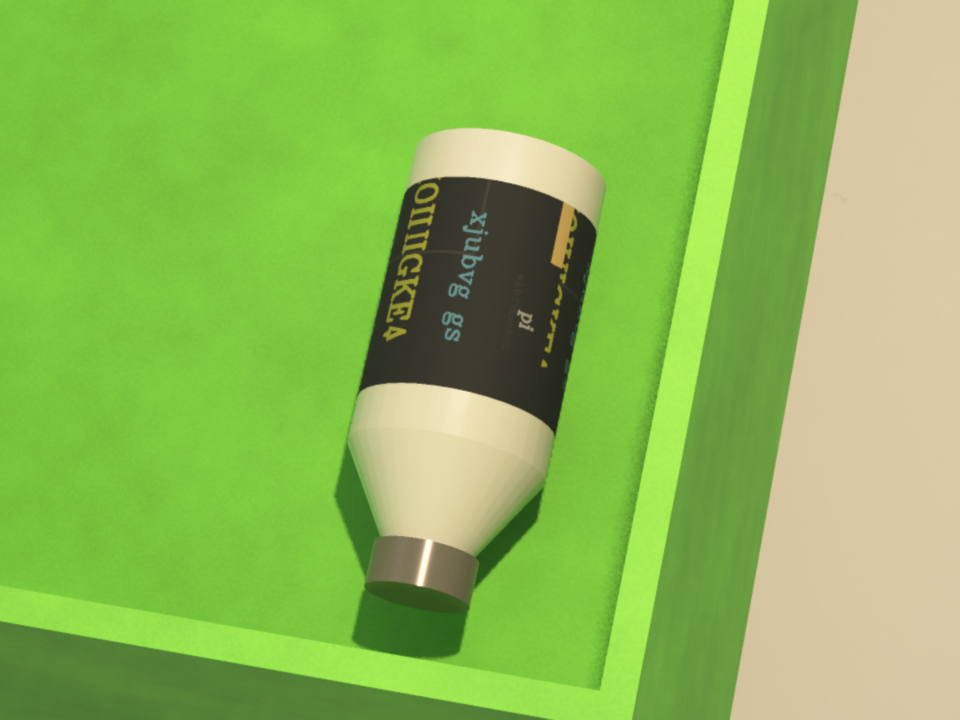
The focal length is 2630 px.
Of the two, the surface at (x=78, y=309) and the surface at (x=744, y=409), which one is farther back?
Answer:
the surface at (x=78, y=309)
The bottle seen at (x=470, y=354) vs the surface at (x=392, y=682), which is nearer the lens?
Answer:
the surface at (x=392, y=682)
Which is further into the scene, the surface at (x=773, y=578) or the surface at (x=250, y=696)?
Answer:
the surface at (x=773, y=578)
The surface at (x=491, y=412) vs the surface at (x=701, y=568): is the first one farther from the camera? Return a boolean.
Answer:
true
